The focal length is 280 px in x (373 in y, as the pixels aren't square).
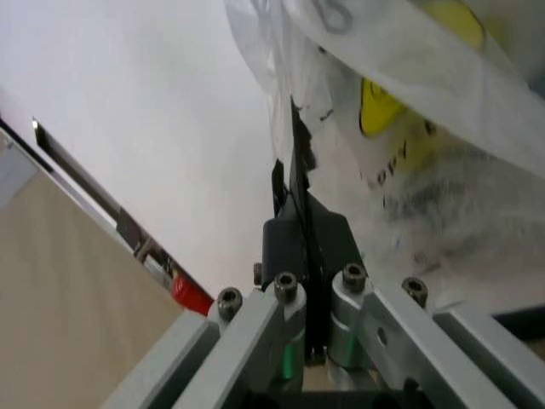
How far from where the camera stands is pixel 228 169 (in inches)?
21.21

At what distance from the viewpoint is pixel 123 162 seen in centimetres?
69.7

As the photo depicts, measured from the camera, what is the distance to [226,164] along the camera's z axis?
0.534 metres

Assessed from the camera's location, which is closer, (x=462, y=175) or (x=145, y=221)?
(x=462, y=175)

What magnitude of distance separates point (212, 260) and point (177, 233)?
0.371 ft

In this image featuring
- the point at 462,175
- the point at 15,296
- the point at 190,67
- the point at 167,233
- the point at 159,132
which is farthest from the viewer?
the point at 15,296

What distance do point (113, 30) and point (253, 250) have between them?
1.388ft

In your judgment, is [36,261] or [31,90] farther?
[36,261]

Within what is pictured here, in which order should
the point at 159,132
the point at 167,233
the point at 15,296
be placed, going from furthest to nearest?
1. the point at 15,296
2. the point at 167,233
3. the point at 159,132

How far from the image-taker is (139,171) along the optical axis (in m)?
0.690

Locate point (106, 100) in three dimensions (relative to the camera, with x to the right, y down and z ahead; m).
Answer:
(-0.350, -0.174, 0.595)

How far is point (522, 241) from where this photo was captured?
0.869 feet

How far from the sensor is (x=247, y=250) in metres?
0.657

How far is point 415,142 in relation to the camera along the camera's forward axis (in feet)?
0.877

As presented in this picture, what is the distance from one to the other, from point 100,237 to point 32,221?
0.357 meters

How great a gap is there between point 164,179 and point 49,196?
1533 millimetres

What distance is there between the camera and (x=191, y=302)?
934mm

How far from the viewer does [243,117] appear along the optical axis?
1.491 ft

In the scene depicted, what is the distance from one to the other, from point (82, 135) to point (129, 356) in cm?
140.3

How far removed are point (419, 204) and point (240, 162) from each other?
1.020 ft

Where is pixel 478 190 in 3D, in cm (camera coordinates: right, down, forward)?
(20.2, -1.2, 26.3)

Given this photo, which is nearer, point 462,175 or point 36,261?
point 462,175

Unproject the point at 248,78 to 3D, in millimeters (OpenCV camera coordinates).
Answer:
(-30, -144, 413)
